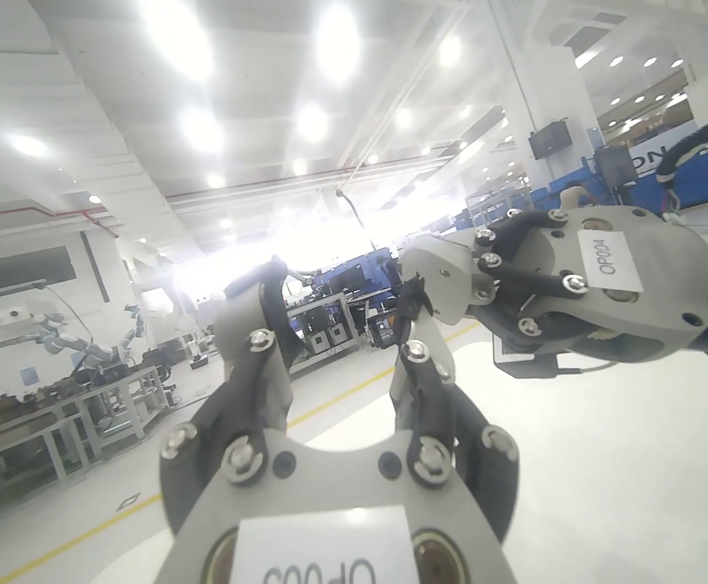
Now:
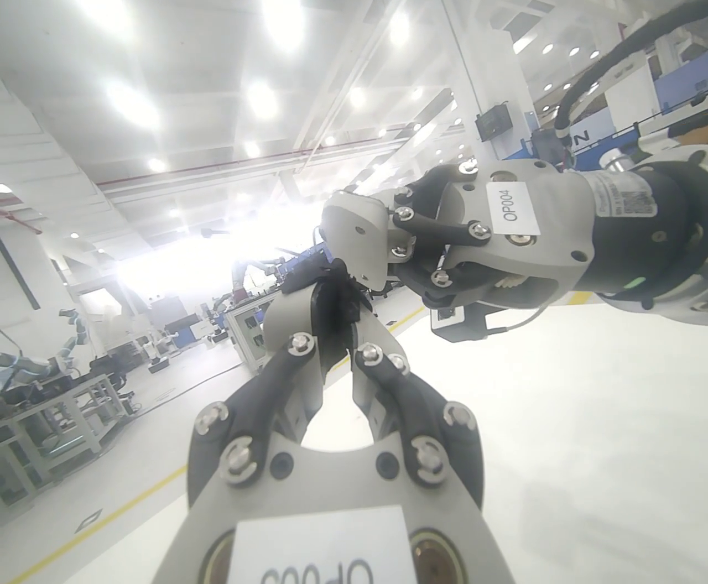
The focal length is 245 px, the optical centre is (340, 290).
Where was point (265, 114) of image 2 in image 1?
[314, 136]
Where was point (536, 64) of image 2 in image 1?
[602, 78]
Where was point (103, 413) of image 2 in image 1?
[149, 402]
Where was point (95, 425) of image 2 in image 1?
[141, 412]
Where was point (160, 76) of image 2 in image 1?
[226, 104]
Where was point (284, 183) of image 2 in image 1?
[326, 199]
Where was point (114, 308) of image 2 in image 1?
[167, 306]
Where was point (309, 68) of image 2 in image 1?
[358, 92]
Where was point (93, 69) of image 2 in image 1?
[173, 101]
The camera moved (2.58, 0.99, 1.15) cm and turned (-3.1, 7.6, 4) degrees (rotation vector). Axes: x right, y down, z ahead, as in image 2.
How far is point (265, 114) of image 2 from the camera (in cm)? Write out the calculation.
Match in image 1: (314, 136)
Lens distortion: small
With the camera's turn undone = (314, 136) rotated by (3.1, -7.6, -4) degrees = (267, 116)
Shift in x = 267 - 265 = 2 px, too small to triangulate
Depth by eye ≈ 618.2 cm
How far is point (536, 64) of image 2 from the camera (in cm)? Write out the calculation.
Match in image 1: (602, 78)
Lens distortion: small
With the camera's turn undone = (602, 78) rotated by (3.1, -7.6, -4) degrees = (537, 65)
Shift in x = 537 - 536 = 1 px, too small to triangulate
Depth by eye ≈ 578.1 cm
